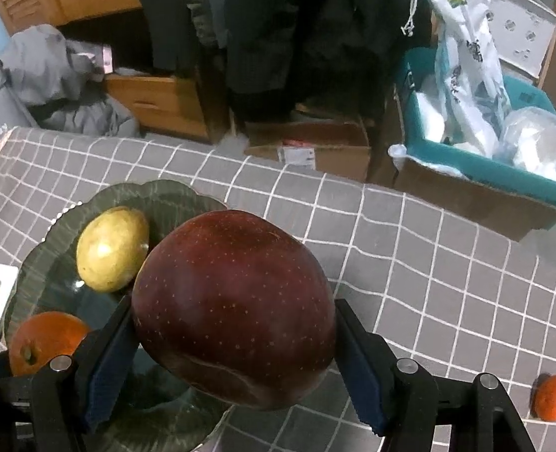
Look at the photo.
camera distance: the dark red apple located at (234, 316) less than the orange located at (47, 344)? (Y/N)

Y

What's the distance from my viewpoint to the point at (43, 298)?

Around 23.0 cm

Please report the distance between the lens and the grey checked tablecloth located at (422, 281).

Around 23.5 cm

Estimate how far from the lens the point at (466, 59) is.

Around 33.0 cm

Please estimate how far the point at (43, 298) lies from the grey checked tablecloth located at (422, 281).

Around 34.8 cm

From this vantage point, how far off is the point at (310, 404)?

Around 18.4 cm

